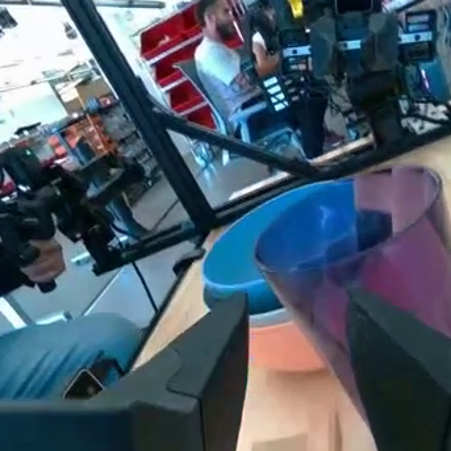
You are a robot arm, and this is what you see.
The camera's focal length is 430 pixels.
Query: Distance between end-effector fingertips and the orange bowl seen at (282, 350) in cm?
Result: about 21.3 cm
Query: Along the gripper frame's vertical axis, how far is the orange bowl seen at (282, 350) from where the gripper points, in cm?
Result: down by 13.1 cm
